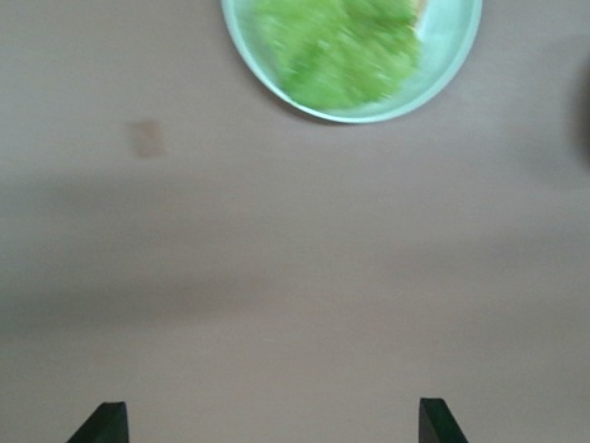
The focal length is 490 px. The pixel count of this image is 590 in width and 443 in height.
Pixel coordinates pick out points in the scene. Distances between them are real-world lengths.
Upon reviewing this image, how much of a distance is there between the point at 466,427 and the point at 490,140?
28.0 centimetres

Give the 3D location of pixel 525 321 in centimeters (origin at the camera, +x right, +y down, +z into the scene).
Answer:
(22.3, 9.7, 46.6)

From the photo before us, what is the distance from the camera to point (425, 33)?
1.323 feet

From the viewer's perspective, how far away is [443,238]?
442mm

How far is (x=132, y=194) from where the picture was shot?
408 mm

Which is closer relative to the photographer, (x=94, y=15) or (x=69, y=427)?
(x=94, y=15)

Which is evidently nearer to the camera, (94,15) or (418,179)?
(94,15)

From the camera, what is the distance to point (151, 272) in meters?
0.421

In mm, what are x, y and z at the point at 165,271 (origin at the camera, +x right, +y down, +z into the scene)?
(-110, 42, 422)

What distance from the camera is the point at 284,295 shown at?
437mm

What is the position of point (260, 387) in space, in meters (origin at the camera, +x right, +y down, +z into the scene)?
(-0.031, 0.153, 0.451)

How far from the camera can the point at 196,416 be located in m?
0.450

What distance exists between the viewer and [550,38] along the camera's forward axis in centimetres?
42.0

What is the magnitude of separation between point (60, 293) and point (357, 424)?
0.294 metres

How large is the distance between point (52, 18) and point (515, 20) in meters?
0.376

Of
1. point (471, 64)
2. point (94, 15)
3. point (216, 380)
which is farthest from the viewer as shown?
point (216, 380)

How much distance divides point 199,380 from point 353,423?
152 mm

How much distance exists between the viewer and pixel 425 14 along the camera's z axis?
401 millimetres

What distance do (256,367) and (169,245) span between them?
136 mm

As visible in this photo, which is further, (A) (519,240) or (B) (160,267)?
(A) (519,240)

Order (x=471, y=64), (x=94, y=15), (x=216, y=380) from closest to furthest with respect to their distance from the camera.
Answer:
1. (x=94, y=15)
2. (x=471, y=64)
3. (x=216, y=380)

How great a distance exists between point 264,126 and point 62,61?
6.44 inches

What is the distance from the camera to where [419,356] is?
1.512 feet
